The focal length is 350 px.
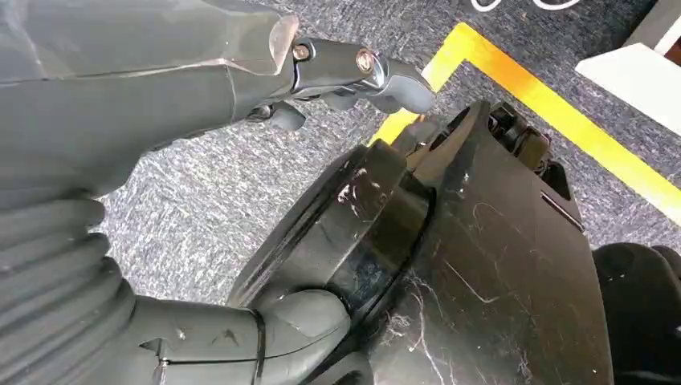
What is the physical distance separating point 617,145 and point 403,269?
0.64 m

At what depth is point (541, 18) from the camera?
0.55 metres

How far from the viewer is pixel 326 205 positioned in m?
0.12

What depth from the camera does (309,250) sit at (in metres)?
0.11

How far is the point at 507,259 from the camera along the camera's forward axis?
13.2cm

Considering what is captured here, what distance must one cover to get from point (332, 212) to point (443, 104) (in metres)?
0.55

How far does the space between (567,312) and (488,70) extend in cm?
53.8

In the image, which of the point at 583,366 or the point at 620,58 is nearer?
the point at 583,366

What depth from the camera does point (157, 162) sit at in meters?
0.75

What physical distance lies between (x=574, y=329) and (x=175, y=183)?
0.77m

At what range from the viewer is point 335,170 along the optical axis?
5.26 inches

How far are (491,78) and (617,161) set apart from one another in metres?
0.25

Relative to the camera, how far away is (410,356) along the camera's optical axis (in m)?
0.10

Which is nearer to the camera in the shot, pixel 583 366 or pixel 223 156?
pixel 583 366

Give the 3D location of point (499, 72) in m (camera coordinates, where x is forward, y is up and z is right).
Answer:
(0.576, 0.203, 0.266)

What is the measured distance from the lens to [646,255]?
0.26 m

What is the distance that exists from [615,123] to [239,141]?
0.67 m

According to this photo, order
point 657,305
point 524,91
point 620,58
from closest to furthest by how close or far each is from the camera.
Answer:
point 657,305 → point 620,58 → point 524,91

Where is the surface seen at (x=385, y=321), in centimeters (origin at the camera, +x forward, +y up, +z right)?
(10.4, -3.8, 1.4)

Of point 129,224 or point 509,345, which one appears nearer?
point 509,345

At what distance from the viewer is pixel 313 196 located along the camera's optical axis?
126 millimetres

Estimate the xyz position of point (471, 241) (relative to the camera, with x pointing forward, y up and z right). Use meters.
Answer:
(0.127, -0.017, 0.048)

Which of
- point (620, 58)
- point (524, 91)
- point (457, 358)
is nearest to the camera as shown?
point (457, 358)
